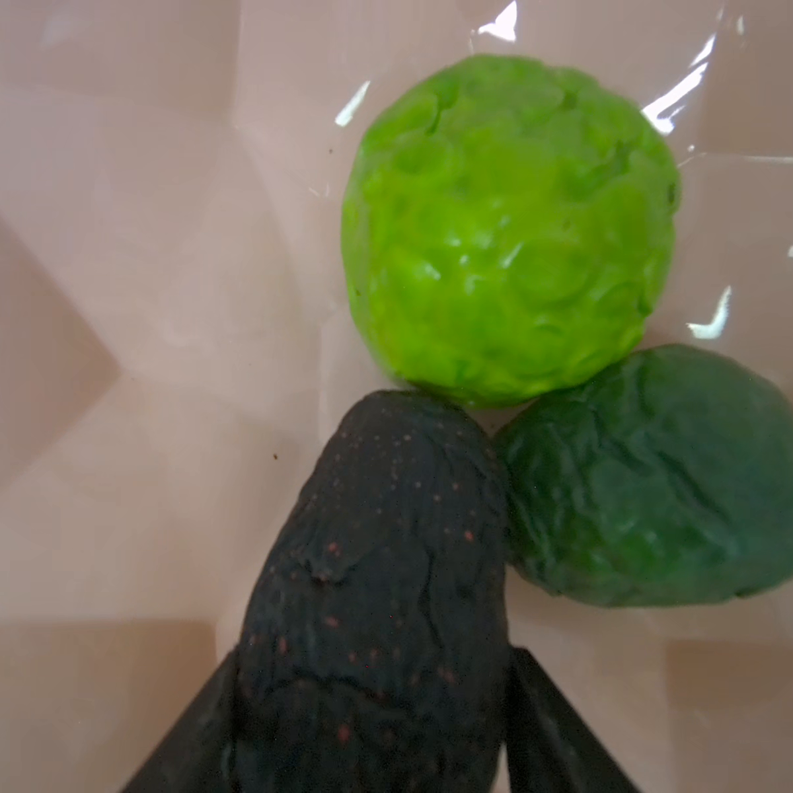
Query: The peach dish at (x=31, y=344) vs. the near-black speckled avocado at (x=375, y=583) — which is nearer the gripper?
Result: The near-black speckled avocado.
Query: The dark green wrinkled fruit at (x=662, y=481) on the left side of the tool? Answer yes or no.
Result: No.
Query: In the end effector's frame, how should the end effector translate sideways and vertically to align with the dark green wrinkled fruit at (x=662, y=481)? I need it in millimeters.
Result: Right by 54 millimeters and up by 41 millimeters.
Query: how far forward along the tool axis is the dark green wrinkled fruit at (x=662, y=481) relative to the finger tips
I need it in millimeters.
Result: 7 millimeters.
